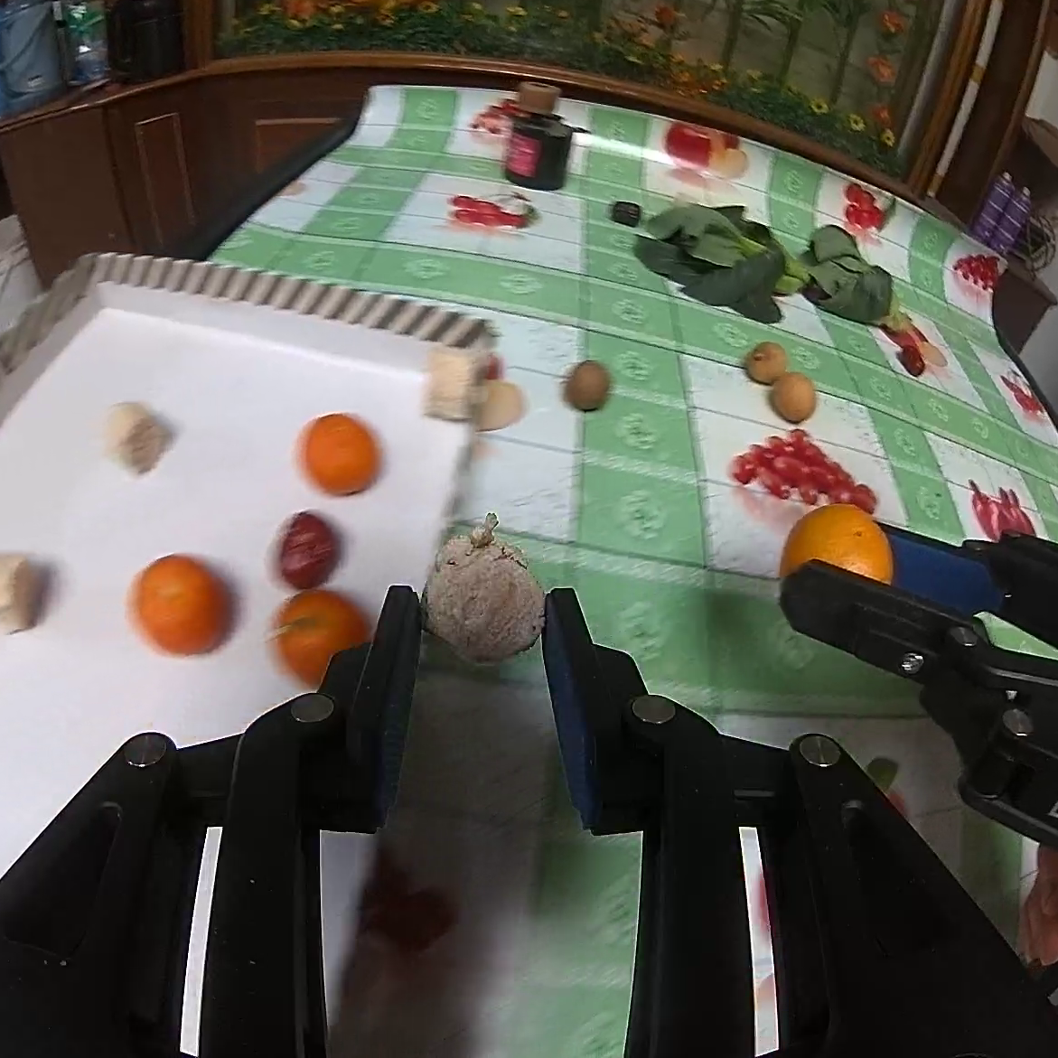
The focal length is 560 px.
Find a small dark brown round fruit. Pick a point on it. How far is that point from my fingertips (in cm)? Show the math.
Where the fingertips would meet: pixel (478, 619), depth ≈ 13.1 cm
Small dark brown round fruit: pixel (306, 546), depth ≈ 17.5 cm
Ahead = object depth - fingertip depth = 17.5 - 13.1 = 4.4 cm
Right of the fingertips ≈ -5.6 cm
Down from the fingertips ≈ -1.1 cm
Distance = √(ahead² + right² + down²) = √(4.4² + (-5.6)² + (-1.1)²) = 7.2 cm
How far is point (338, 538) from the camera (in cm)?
19.6
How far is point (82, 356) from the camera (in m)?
0.23
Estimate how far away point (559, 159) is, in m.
0.41
